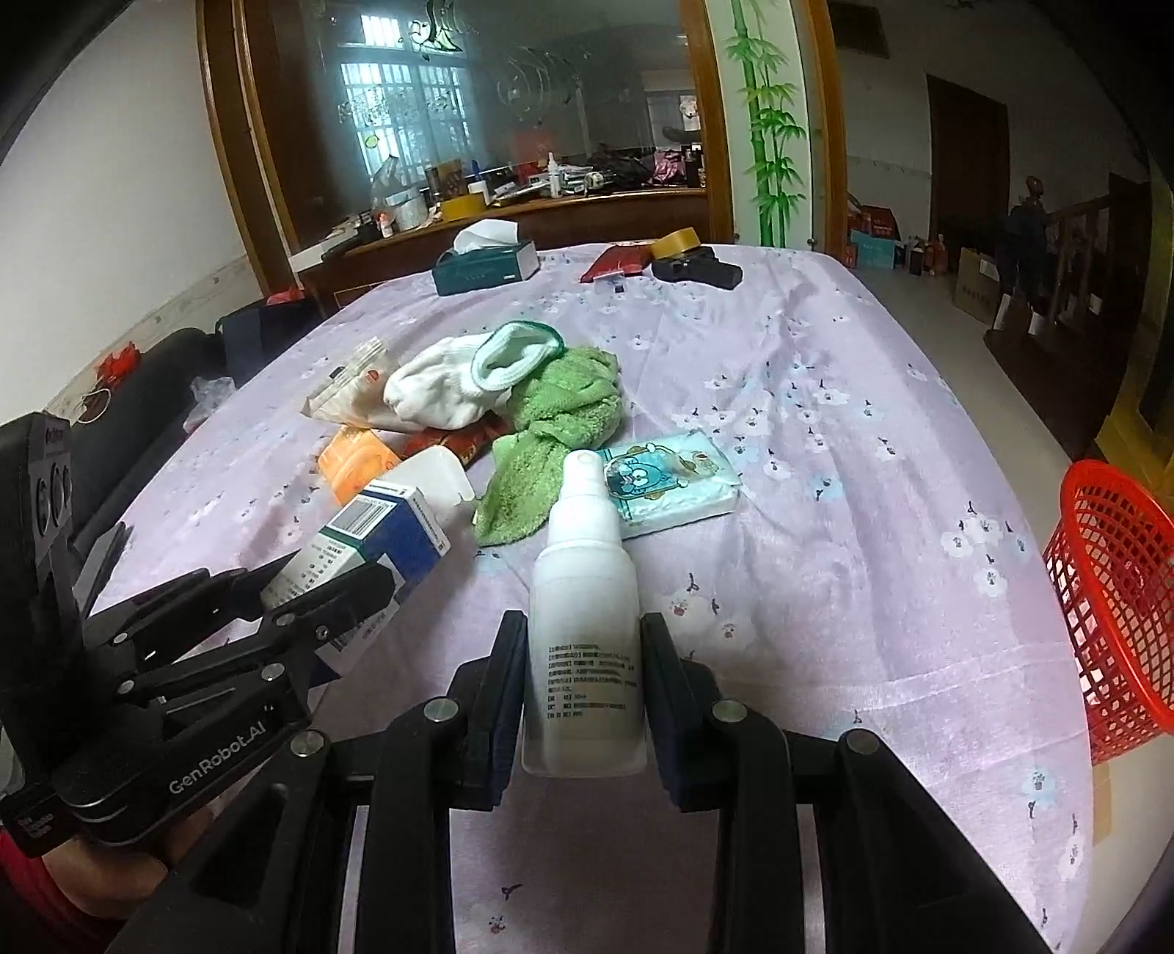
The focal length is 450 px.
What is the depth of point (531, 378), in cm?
24.3
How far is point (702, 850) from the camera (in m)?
0.11
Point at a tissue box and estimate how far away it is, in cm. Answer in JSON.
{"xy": [475, 269], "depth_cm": 58.0}
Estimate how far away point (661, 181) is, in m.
0.76
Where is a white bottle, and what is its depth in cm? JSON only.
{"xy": [585, 700], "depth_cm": 9.4}
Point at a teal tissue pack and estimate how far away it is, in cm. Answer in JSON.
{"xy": [666, 481], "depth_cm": 21.4}
